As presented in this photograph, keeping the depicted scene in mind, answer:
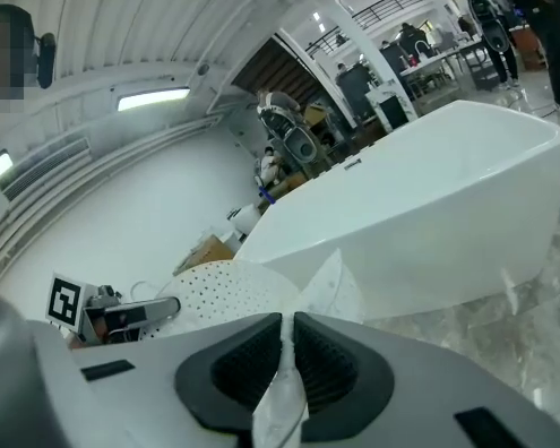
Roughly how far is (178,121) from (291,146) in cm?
286.5

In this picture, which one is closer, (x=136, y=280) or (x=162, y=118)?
(x=136, y=280)

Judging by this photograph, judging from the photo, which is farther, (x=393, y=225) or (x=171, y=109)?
(x=171, y=109)

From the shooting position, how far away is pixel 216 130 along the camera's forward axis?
4.377 m

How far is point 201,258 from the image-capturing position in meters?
2.074

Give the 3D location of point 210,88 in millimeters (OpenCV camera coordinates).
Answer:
(-1519, -2948, 3026)

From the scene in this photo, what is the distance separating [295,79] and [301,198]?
4.415 meters

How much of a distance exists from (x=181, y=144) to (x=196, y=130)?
0.545 m

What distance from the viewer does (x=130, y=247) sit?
6.917 ft

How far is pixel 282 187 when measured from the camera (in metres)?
3.909

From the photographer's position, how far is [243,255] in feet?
3.179

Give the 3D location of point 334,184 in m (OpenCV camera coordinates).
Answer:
(0.287, -0.208, 0.868)

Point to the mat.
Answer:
(281, 395)

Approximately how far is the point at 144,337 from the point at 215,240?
226.8cm

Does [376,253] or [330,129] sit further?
[330,129]

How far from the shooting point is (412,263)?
1.513 feet

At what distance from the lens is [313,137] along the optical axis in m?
2.200

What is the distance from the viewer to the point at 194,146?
11.972 ft
